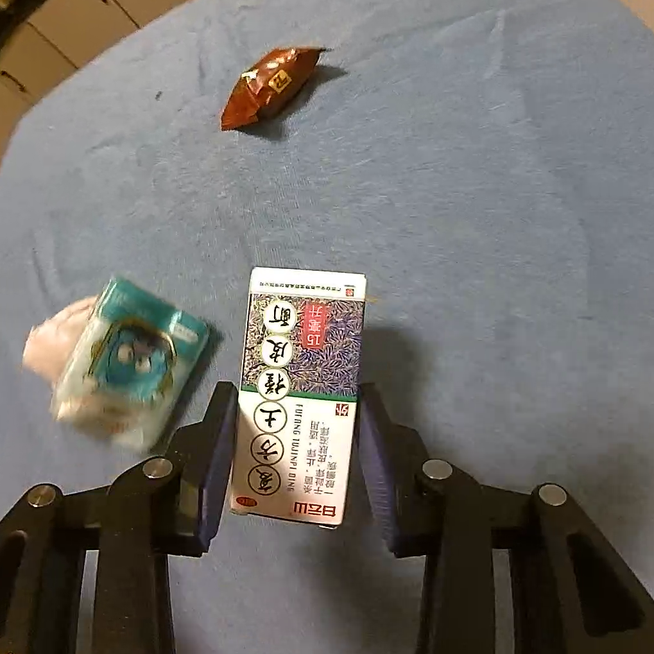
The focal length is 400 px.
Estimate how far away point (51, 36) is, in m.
1.160
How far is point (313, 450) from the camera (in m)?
0.101
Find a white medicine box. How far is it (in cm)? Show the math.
Location: (300, 394)
Endpoints: (239, 389), (357, 401)
Span in pixels = √((357 - 239)² + (401 - 389)²) = 119 px
True span ≈ 3.3 cm
Depth = focal length · true span / span in pixels = 400 · 3.3 / 119 = 11.1 cm
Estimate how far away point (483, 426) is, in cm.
14.2
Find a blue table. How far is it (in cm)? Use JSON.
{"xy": [524, 201], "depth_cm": 16.5}
